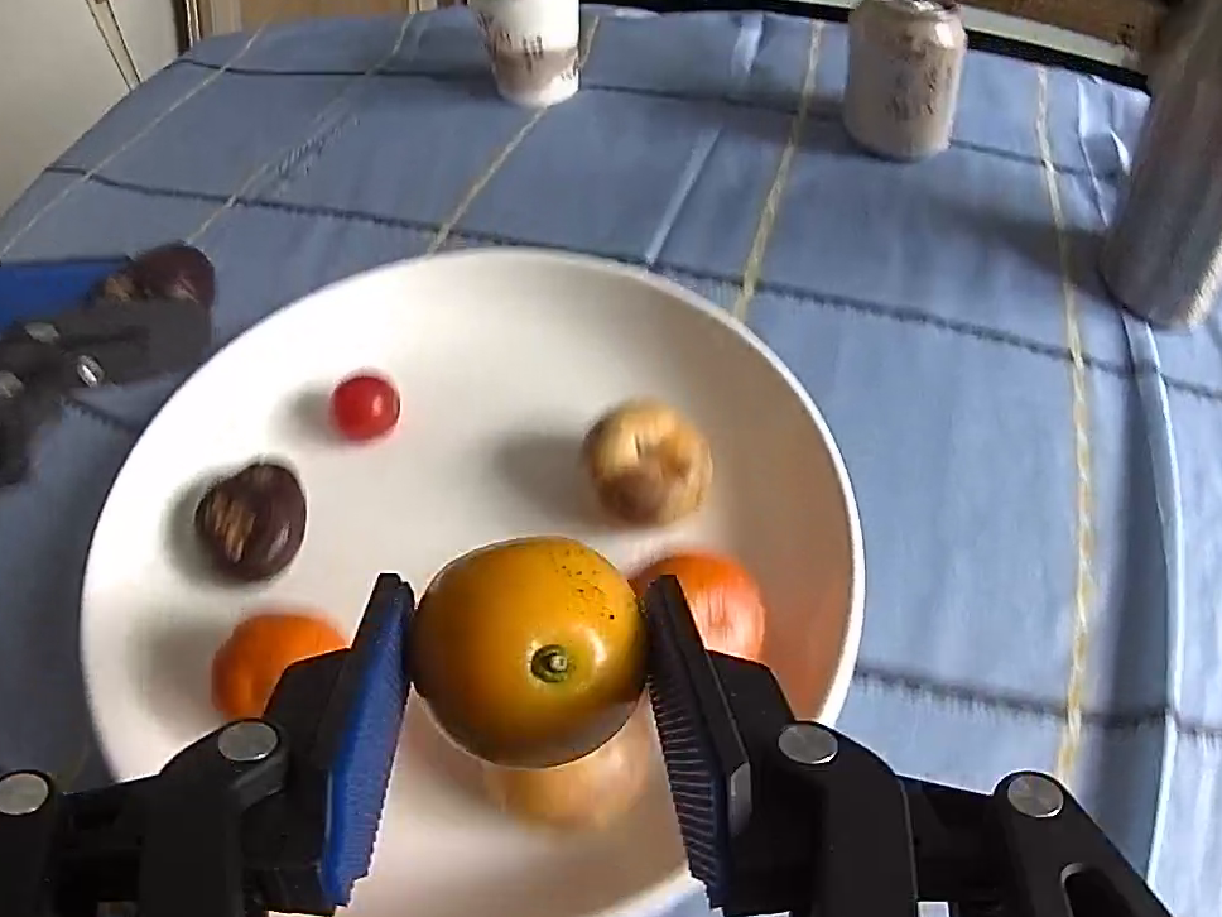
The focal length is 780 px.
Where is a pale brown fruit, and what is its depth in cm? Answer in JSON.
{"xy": [648, 475], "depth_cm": 23.8}
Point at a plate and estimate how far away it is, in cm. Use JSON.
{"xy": [793, 412], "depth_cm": 25.0}
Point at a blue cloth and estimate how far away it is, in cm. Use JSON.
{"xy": [1159, 551], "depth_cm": 21.5}
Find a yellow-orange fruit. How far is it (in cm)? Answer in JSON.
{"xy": [530, 652], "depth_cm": 10.3}
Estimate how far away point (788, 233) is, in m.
0.359
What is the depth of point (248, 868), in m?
0.064
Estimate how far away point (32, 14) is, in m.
1.101
